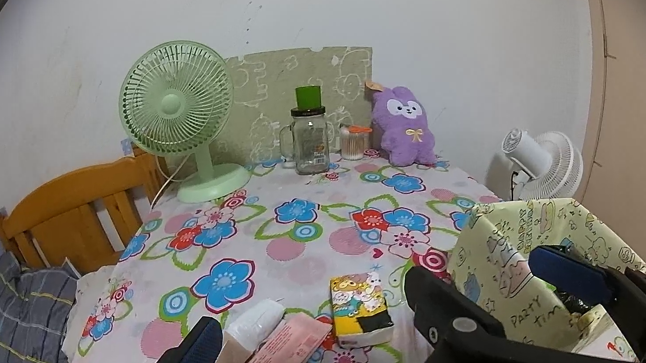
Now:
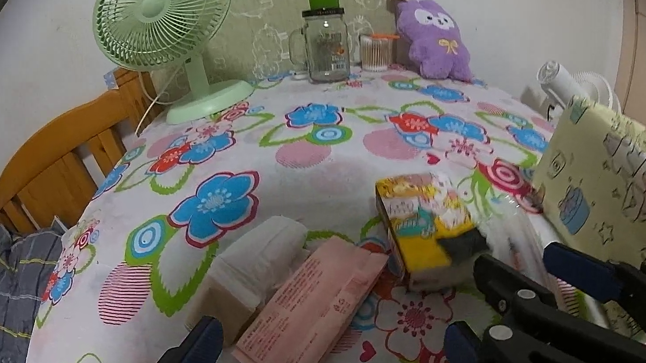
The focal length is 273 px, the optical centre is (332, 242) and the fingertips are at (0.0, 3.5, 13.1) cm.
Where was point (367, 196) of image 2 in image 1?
[325, 285]
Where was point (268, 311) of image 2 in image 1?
[260, 354]
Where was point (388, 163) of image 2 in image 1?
[344, 259]
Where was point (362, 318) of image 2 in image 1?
[313, 360]
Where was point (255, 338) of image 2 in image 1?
out of view
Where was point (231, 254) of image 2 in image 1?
[239, 322]
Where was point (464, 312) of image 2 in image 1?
[376, 359]
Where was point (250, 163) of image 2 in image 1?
[248, 253]
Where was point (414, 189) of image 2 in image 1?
[353, 285]
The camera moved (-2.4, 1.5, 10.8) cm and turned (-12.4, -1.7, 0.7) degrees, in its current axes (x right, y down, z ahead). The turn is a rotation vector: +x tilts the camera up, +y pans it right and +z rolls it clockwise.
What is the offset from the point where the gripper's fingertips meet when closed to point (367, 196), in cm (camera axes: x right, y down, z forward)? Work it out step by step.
Match in image 1: (325, 285)
Lens distortion: small
Without the rotation = (325, 285) rotated by (12.4, 1.7, -0.7) degrees = (333, 226)
Parallax in x = 333 − 367 = -34 px
Pixels from centre = 333 − 332 = 1 px
Depth = (focal length × move right − pixels from centre × move ahead) ÷ parallax = (273 × (-2.4) − 1 × 10.8) ÷ (-34) = (-655.2 − 10.8) ÷ (-34) = -666 ÷ (-34) = 19.6 cm
Right of the camera = (x − centre x) × depth ÷ focal length = (367 − 332) × 19.6 ÷ 273 = 2.5 cm
Down from the camera = (y − centre y) × depth ÷ focal length = (196 − 242) × 19.6 ÷ 273 = -3.3 cm
Offset = (right, down, depth) − fingertips = (2.5, -3.3, 19.6) − (0.0, 3.5, 13.1) = (2.5, -6.8, 6.5) cm
Between the fingers? no
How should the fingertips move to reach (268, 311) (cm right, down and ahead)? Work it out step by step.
Match in image 1: (260, 354)
Lens distortion: too large to triangulate
Depth ≈ 13.1 cm
Right of the camera ≈ -3.2 cm
Down from the camera ≈ 3.5 cm
Offset = (right, down, depth) − fingertips = (-3.2, 3.5, 13.1) − (0.0, 3.5, 13.1) = (-3.2, 0.0, 0.0) cm
Between the fingers? maybe
